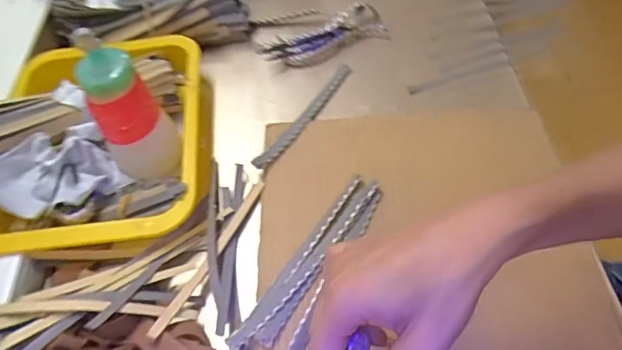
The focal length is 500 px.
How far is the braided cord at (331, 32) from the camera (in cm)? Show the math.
Opposite edges: (263, 56), (380, 16)
Actual size ≈ 14.8 cm
Size in the image = √((380 − 263)² + (56 − 16)²) = 124 px
Distance from the camera = focal length × actual size ÷ size in the image = 500 × 14.8 ÷ 124 = 59.7 cm
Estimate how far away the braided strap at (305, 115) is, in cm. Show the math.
Opposite edges: (350, 68), (256, 168)
Actual size ≈ 14.7 cm
Size in the image = √((350 − 256)² + (168 − 68)²) = 137 px
Distance from the camera = focal length × actual size ÷ size in the image = 500 × 14.7 ÷ 137 = 53.6 cm
